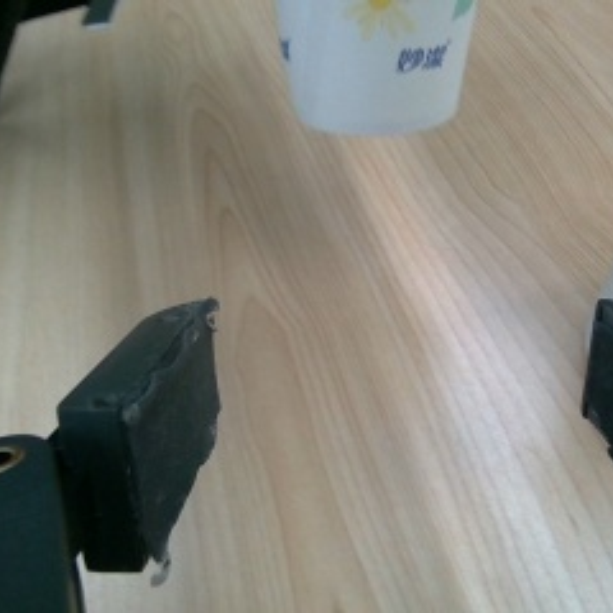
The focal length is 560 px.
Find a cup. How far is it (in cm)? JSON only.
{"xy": [374, 52], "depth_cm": 14.6}
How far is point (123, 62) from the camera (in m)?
0.362
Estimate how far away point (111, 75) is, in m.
0.354
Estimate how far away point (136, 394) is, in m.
0.070
